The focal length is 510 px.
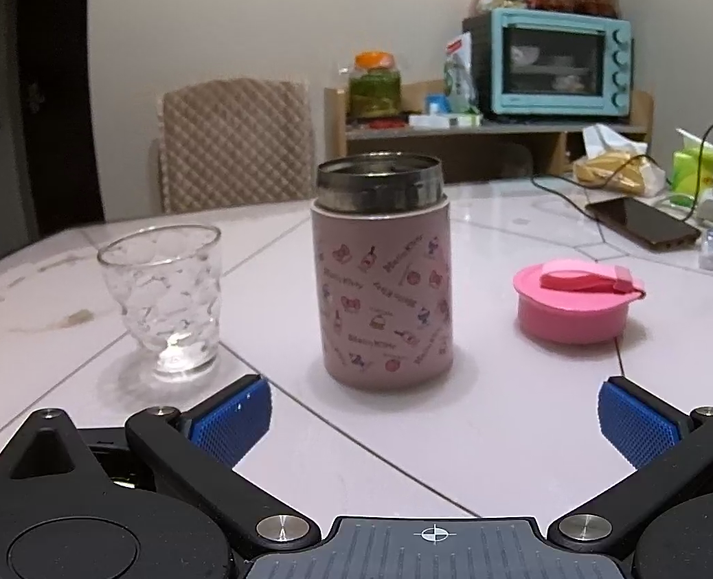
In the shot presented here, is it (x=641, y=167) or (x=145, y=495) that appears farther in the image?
(x=641, y=167)

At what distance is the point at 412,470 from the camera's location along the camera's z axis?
0.24 meters

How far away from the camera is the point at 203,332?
329 mm

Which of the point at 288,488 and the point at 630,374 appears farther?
the point at 630,374

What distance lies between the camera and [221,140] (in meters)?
1.31

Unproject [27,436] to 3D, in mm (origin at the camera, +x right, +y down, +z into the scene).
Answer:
(-67, 30, 85)

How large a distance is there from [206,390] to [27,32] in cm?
322.1

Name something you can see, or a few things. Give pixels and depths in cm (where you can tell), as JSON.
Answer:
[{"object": "clear glass", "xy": [164, 297]}, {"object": "chair", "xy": [236, 152], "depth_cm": 132.2}, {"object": "teal oven", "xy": [560, 66], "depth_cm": 124.8}, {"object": "white table", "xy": [488, 406], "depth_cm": 28.6}, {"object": "pink patterned bottle", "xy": [385, 282], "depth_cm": 28.1}]

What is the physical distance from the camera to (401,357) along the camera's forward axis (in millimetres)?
299

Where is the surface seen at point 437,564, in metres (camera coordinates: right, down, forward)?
(0.009, 0.034, 0.056)

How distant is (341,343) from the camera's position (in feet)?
1.01

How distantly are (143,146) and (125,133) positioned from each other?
7.3cm

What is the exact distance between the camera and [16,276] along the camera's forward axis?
53.7 cm

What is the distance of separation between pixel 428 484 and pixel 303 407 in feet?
0.32

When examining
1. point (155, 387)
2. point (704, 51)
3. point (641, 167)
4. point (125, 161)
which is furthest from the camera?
point (125, 161)

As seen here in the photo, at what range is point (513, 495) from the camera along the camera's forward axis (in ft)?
0.72

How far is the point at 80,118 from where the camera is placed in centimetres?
259.0

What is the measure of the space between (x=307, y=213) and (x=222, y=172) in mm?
715
